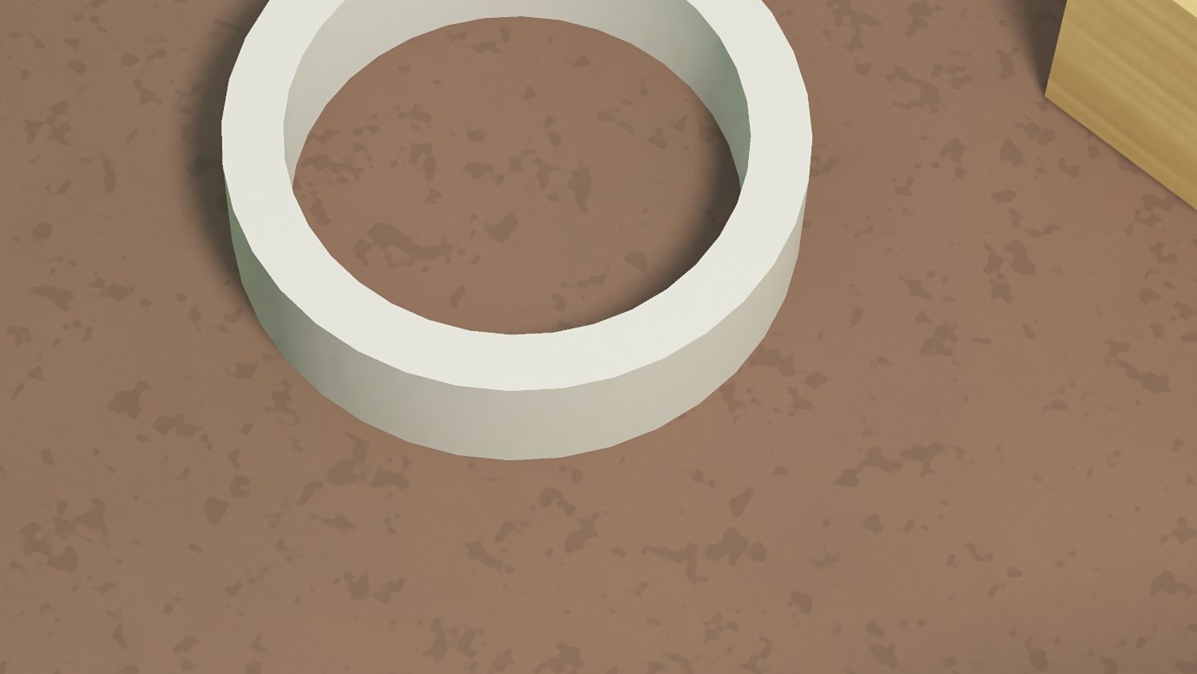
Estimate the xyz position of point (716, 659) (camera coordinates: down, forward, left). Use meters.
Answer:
(0.051, 0.599, -0.019)

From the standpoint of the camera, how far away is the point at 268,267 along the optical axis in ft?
1.979

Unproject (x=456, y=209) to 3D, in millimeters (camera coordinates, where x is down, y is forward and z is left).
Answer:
(-21, 637, 24)

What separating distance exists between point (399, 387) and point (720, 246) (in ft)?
0.184

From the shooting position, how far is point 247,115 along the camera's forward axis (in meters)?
0.617

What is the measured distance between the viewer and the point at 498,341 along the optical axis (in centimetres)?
59.8

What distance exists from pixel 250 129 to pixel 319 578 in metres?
0.074

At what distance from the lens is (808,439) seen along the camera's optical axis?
2.027 ft

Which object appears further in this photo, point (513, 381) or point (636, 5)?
point (636, 5)

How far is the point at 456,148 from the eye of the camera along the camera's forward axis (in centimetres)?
64.3

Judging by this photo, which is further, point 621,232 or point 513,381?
point 621,232

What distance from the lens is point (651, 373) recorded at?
60.0cm

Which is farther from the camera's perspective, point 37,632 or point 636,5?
point 636,5

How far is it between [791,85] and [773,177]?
0.059 ft

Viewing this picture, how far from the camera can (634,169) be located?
0.642 metres

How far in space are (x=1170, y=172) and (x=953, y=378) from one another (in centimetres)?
5.3

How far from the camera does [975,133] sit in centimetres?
64.7

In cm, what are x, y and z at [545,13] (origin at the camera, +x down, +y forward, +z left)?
(-5.6, 65.4, 0.9)

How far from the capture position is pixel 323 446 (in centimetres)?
61.5

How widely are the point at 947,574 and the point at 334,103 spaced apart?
13.3 cm
